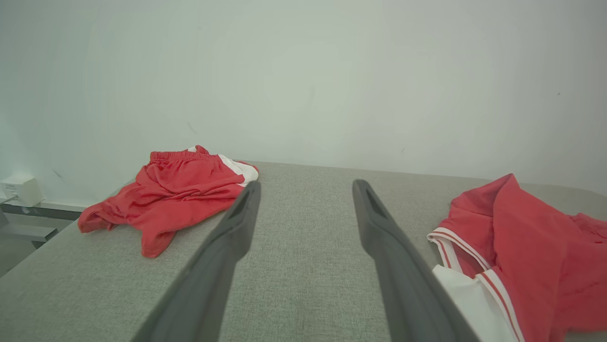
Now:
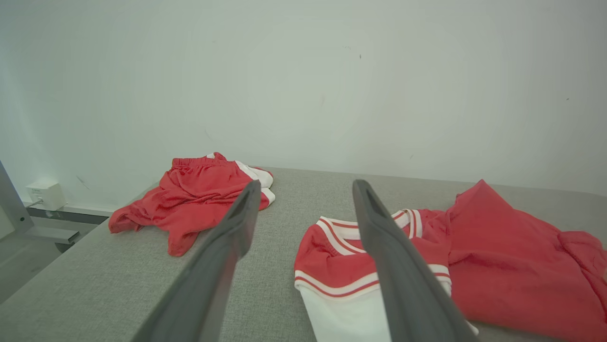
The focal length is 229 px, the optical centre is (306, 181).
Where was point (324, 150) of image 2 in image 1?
[313, 144]
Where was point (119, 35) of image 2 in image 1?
[95, 20]
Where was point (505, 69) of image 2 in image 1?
[496, 63]
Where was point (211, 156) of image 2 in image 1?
[193, 149]
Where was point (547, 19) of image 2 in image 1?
[539, 12]
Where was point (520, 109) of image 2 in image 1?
[510, 104]
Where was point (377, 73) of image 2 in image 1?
[368, 65]
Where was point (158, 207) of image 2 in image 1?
[132, 204]
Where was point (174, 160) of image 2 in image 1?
[152, 154]
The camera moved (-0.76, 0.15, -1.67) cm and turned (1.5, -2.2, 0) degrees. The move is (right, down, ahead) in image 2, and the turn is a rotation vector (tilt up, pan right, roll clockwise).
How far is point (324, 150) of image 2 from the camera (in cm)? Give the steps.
Match in image 1: (313, 144)
Lens distortion: small
With the camera's turn undone = (313, 144) rotated by (-1.5, 2.2, 0) degrees = (322, 150)
Disparity in x = 322 − 324 = -2 px, too small to triangulate
Estimated depth ≈ 64.4 cm
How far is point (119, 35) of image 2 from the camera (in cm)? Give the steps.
Match in image 1: (95, 20)
Lens distortion: too large to triangulate
Estimated depth ≈ 54.8 cm
